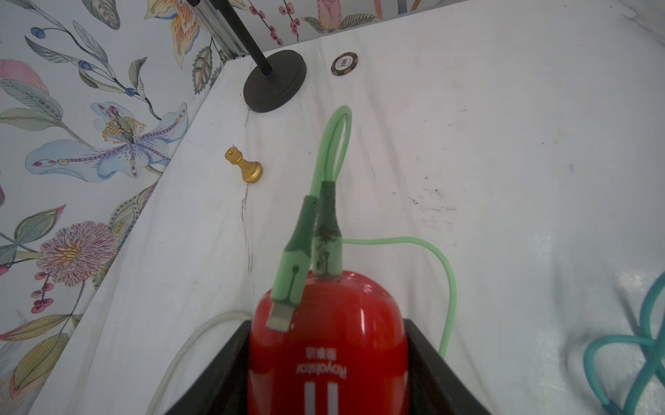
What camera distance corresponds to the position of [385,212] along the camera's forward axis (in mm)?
218

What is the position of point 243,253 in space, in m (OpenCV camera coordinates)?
(-0.097, 0.054, 0.263)

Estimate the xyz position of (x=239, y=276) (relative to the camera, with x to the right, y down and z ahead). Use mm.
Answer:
(-97, 75, 253)

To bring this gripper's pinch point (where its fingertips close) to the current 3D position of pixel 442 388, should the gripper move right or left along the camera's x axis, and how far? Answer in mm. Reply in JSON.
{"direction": "right", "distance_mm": 30}

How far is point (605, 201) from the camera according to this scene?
6.27 inches

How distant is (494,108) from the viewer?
0.22m

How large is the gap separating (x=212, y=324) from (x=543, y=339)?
10.69 inches

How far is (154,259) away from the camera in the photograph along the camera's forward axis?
319 mm

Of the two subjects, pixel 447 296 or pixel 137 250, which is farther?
pixel 137 250

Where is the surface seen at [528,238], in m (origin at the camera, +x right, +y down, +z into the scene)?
(0.143, 0.024, 0.168)

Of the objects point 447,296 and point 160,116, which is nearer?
point 447,296

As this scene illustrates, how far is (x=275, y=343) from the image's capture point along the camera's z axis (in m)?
0.07

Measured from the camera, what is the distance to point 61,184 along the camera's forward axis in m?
0.33

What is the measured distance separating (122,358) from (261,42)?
56.4 centimetres

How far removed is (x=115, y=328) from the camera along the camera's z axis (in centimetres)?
29.3

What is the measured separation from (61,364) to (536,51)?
0.65 m

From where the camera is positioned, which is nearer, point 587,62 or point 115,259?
point 587,62

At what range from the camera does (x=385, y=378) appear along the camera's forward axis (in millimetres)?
67

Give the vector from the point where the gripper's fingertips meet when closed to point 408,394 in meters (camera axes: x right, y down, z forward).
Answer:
(0.026, 0.009, -0.019)

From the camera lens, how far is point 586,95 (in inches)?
7.55

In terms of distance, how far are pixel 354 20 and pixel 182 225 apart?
43.8 cm

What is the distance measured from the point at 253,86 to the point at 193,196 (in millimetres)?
187

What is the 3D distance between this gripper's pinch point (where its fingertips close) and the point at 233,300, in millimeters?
184

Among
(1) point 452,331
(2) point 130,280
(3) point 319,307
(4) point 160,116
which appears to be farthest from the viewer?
(4) point 160,116

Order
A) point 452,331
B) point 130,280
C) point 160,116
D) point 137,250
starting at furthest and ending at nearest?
point 160,116, point 137,250, point 130,280, point 452,331

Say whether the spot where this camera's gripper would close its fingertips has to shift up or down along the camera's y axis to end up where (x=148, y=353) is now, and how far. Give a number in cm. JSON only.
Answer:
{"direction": "down", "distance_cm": 10.6}

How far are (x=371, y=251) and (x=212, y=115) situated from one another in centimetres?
37.7
